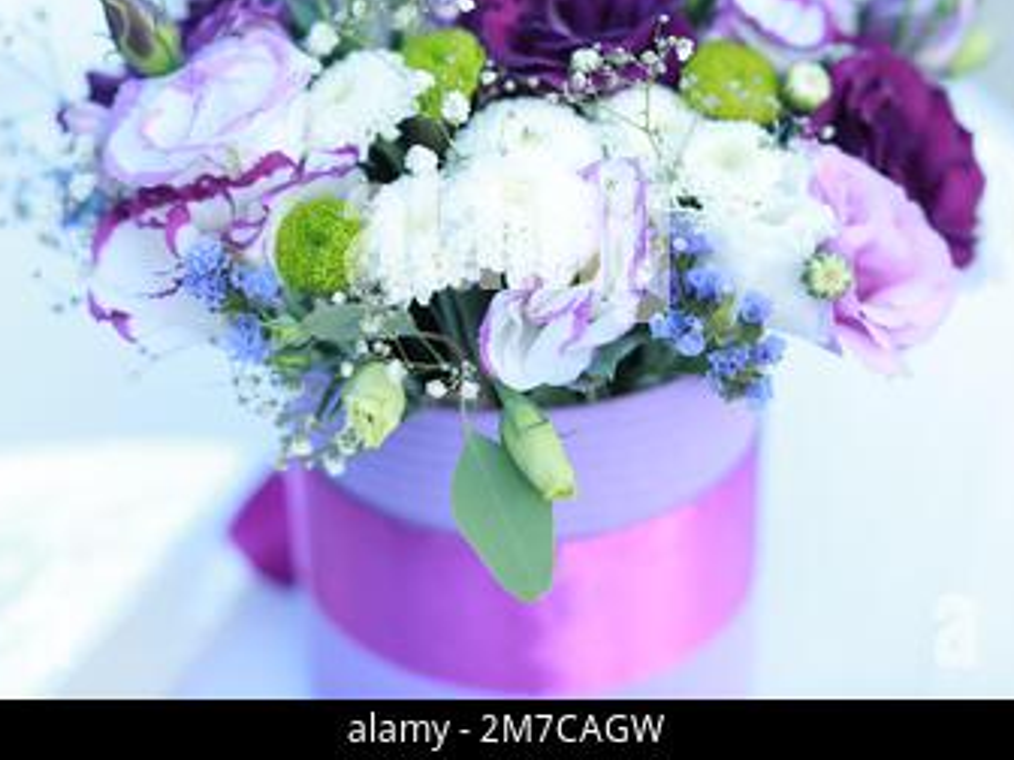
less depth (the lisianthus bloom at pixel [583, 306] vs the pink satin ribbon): the lisianthus bloom
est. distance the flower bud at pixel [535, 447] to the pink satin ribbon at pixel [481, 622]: 12.1 centimetres
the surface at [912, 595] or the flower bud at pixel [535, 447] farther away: the surface at [912, 595]
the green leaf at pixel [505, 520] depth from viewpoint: 78.0 centimetres
